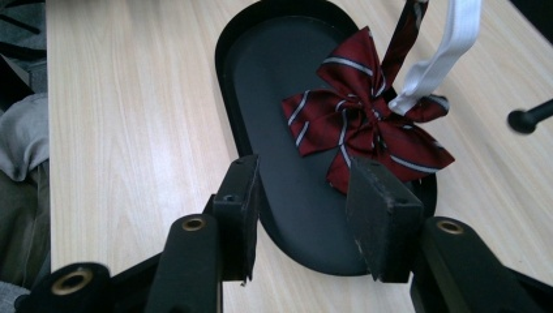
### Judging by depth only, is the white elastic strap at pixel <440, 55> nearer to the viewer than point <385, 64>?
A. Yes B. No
A.

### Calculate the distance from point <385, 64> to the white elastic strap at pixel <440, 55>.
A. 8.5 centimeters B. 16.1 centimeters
A.

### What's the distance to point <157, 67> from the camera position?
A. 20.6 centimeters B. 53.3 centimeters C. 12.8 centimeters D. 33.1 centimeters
D.

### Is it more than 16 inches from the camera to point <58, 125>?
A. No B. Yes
A.

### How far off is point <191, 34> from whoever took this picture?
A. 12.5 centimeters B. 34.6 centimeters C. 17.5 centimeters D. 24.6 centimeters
B.

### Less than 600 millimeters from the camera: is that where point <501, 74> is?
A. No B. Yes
B.

